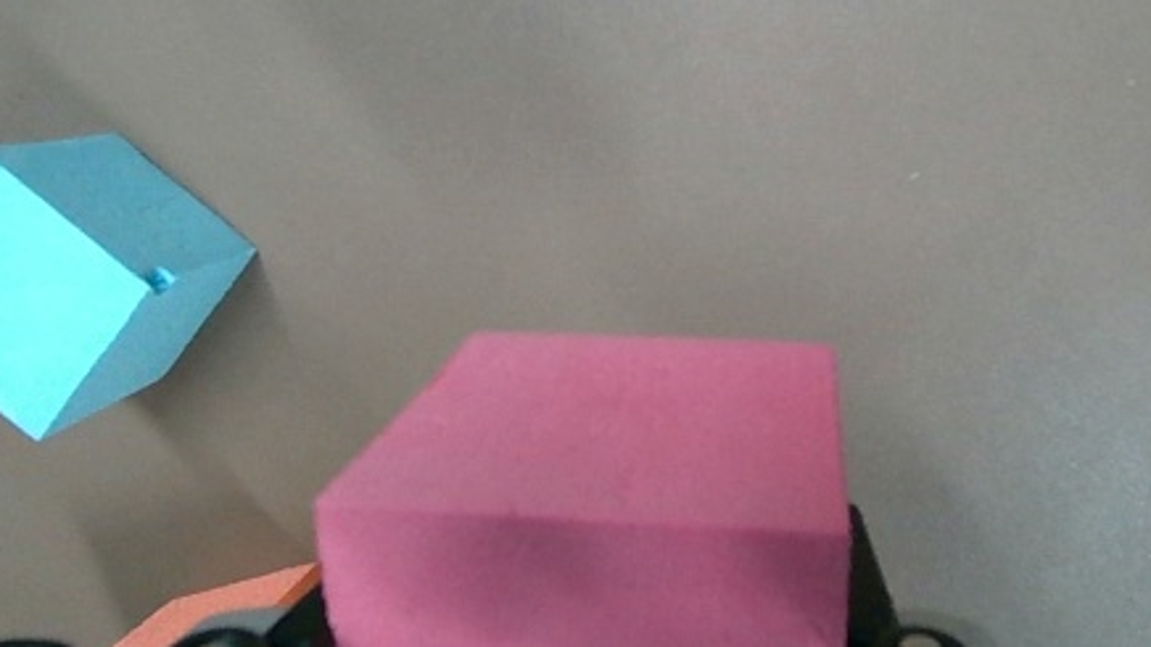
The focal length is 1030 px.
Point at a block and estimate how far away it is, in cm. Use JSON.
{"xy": [587, 547], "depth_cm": 11.2}
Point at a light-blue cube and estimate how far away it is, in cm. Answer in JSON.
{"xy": [64, 270], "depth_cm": 28.0}
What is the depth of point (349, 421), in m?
0.340
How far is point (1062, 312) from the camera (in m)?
0.311
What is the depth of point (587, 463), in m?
0.124
